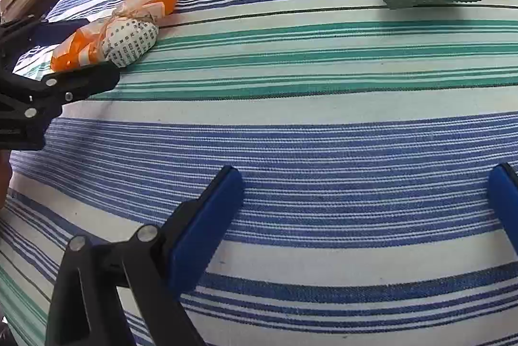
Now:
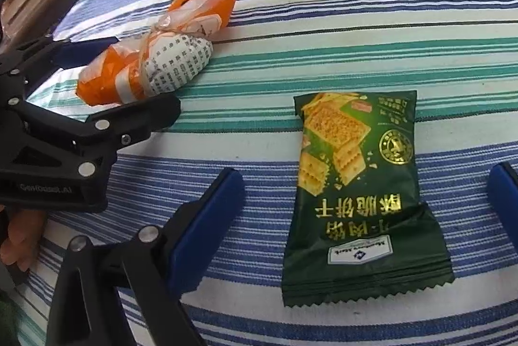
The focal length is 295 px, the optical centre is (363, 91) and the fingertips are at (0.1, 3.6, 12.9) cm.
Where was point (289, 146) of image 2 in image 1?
[199, 112]
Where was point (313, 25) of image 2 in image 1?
[241, 11]
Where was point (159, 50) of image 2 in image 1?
[113, 31]
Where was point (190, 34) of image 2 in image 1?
[139, 18]
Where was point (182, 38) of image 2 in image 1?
[132, 22]
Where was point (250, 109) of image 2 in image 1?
[177, 82]
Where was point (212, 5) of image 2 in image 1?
out of view
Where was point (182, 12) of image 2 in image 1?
[134, 0]
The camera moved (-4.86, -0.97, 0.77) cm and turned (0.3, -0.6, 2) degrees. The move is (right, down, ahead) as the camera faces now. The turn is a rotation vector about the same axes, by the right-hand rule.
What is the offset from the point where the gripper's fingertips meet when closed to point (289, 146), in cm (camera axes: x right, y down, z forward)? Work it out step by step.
Same point in image 1: (199, 112)
Lens distortion: too large to triangulate
Depth by eye ≈ 12.2 cm
Right of the camera ≈ -3.2 cm
Down from the camera ≈ 2.4 cm
Offset = (right, down, depth) - fingertips = (-3.2, 2.4, 12.2) - (0.1, 3.6, 12.9) = (-3.3, -1.2, -0.7) cm
Would closing now pinch that exact spot? maybe
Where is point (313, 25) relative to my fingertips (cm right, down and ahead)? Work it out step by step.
Same point in image 1: (241, 11)
Lens distortion: too large to triangulate
Depth by eye ≈ 16.5 cm
Right of the camera = (x - centre x) · depth / focal length = (313 - 363) · 16.5 / 295 = -2.8 cm
Down from the camera = (y - centre y) · depth / focal length = (25 - 91) · 16.5 / 295 = -3.7 cm
Offset = (right, down, depth) - fingertips = (-2.8, -3.7, 16.5) - (0.1, 3.6, 12.9) = (-2.9, -7.3, 3.6) cm
Would closing now pinch that exact spot? no
